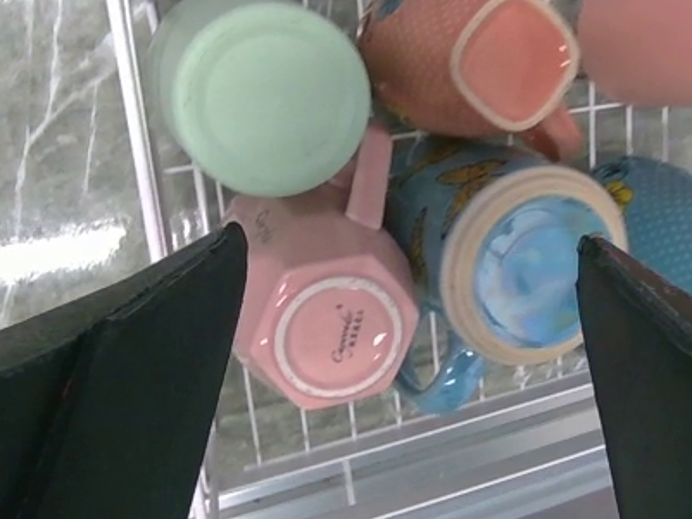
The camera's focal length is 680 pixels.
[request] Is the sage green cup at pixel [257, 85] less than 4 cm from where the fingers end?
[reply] no
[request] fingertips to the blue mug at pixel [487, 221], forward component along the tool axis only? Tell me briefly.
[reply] 6.6 cm in the pointing direction.
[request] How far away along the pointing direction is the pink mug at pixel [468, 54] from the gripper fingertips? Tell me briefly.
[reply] 11.2 cm forward.
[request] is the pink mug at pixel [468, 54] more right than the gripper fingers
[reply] yes
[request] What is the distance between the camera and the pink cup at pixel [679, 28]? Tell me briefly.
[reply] Its depth is about 30.8 cm.
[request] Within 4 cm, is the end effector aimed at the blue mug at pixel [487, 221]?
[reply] no
